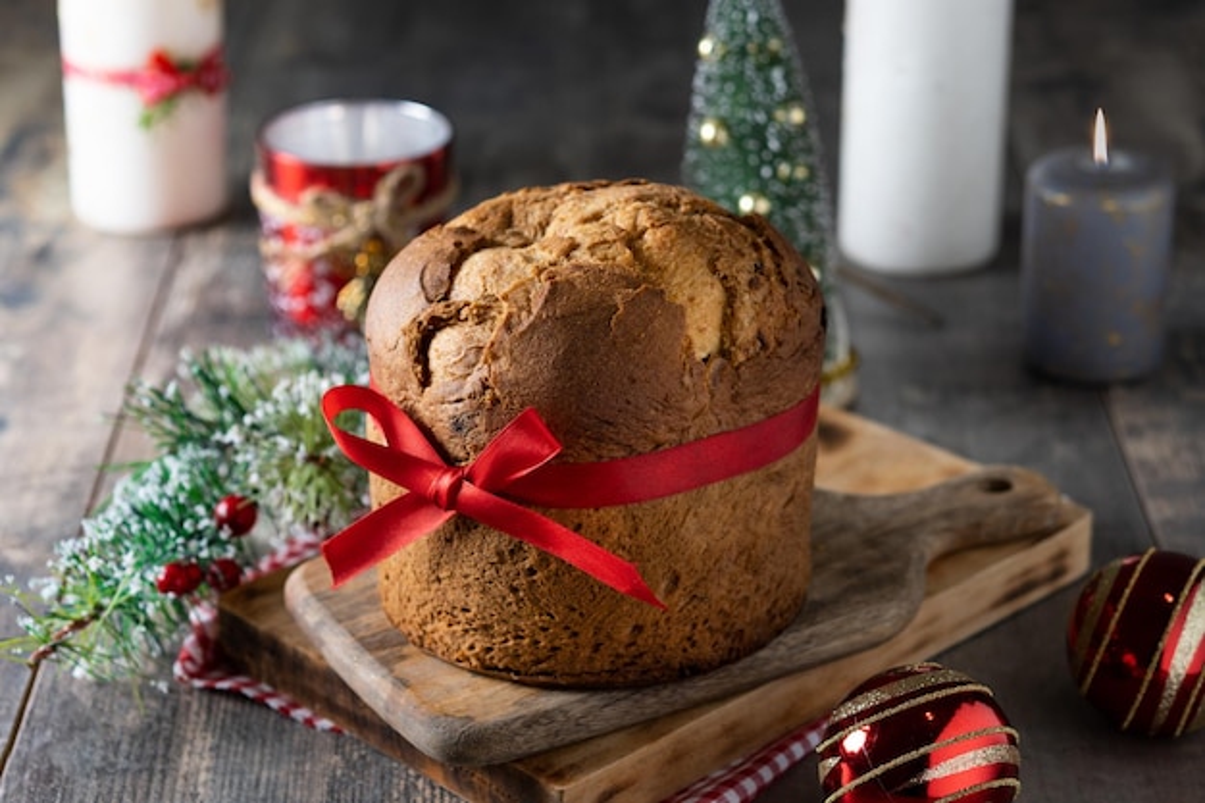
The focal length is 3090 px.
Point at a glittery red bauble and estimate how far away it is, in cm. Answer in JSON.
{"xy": [1142, 642], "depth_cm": 100.2}
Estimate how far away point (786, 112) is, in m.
1.24
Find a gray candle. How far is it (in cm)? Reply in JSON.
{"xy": [1096, 262], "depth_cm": 127.6}
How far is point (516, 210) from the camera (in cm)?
101.3
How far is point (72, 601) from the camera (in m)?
1.06
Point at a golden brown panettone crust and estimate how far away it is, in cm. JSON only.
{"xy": [605, 389], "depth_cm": 95.0}
